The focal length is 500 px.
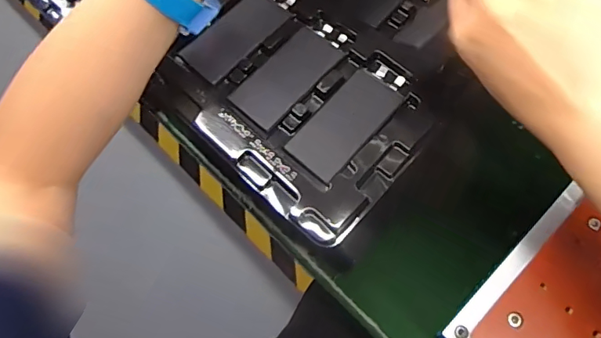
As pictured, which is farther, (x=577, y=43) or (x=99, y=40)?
(x=99, y=40)

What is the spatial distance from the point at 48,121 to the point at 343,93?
19.3cm

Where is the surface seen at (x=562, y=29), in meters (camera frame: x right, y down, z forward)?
(0.117, -0.062, 0.205)

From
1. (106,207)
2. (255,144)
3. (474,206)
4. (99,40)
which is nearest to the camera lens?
(99,40)

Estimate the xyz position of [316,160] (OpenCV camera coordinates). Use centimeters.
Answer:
(1.2, -0.6, 34.5)

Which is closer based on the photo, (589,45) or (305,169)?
(589,45)

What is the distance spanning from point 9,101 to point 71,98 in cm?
3.8

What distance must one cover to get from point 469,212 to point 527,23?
0.784 ft

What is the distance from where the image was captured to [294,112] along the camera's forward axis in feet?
1.168

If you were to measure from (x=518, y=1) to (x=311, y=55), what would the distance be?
0.185 metres

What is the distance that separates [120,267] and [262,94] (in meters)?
0.539

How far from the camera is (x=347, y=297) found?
44.1cm

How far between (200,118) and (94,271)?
51.2 cm

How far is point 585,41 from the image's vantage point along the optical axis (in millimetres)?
204

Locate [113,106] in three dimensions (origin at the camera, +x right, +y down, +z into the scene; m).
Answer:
(-0.126, -0.044, 0.348)

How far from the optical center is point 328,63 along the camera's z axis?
1.205 ft

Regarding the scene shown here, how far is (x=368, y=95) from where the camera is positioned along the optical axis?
352 millimetres

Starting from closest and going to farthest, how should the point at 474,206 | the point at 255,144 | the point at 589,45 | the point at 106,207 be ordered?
the point at 589,45, the point at 255,144, the point at 474,206, the point at 106,207

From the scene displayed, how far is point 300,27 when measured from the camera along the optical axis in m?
0.385

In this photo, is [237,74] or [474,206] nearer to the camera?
[237,74]

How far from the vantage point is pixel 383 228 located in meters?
0.440

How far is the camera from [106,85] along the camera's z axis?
1.103 feet

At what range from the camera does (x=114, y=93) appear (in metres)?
0.343
